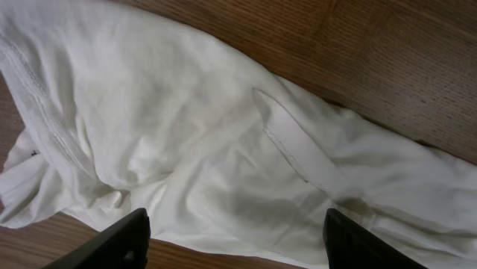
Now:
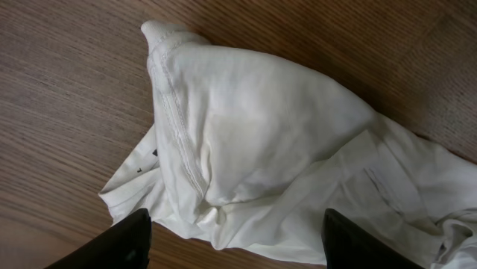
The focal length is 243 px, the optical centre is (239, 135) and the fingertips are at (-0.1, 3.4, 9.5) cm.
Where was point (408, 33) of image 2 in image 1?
[314, 7]
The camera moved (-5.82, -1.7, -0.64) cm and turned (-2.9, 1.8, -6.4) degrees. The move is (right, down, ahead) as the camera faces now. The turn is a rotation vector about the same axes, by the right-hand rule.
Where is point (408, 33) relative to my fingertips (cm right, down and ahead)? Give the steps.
Same point in image 1: (314, 7)
Lens distortion: small
Corrected for the turn = (314, 7) rotated by (2.9, -1.8, 6.4) degrees = (322, 1)
Disparity in x = 322 - 408 = -86 px
Pixels from centre = 322 - 239 = 83 px
Depth = (focal length * move right - pixels from centre * move ahead) / disparity = (243 * (-5.82) - 83 * (-0.64)) / (-86) = (-1414.26 - (-53.12)) / (-86) = -1361.14 / (-86) = 15.8 cm
Right of the camera: about 11.2 cm
Down from the camera: about -6.7 cm
From the fingertips = (right, down, depth) - fingertips = (11.2, -6.7, 15.8) - (-0.1, 3.4, 9.5) = (11.3, -10.1, 6.3) cm
Between the fingers? no
